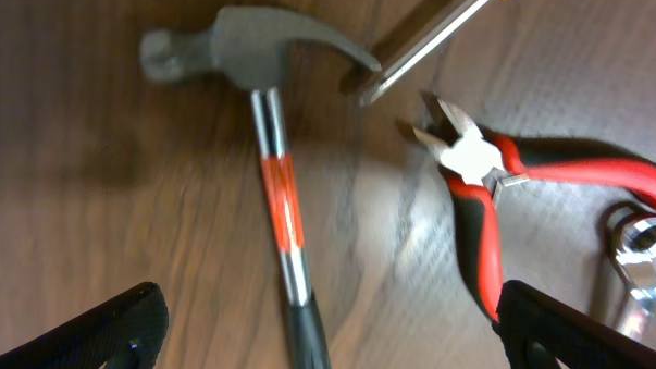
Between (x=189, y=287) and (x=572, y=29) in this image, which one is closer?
(x=572, y=29)

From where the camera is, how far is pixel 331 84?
11.5cm

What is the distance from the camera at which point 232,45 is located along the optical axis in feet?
0.337

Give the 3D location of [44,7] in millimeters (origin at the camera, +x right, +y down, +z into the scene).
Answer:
(-84, -53, 103)

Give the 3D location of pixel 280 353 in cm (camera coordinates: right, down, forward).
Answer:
(-2.1, 7.6, 15.8)

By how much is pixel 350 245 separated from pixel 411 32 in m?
0.079

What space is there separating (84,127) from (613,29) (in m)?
0.176

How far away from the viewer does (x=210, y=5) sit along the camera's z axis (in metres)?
0.105

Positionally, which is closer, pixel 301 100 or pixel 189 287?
pixel 301 100

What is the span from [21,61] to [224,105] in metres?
0.063

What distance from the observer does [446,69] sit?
115mm

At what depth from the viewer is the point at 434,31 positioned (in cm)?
11.0

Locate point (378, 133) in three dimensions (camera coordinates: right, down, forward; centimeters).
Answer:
(1.7, -1.8, 12.2)

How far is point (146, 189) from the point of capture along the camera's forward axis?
0.412 feet

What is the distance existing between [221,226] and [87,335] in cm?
6.8

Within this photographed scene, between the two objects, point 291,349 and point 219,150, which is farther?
point 291,349

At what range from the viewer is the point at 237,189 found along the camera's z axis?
12.7cm

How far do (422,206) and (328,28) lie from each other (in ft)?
0.234

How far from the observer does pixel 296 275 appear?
0.449ft

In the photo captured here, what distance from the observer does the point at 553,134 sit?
0.125m

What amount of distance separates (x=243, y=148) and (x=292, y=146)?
0.056ft
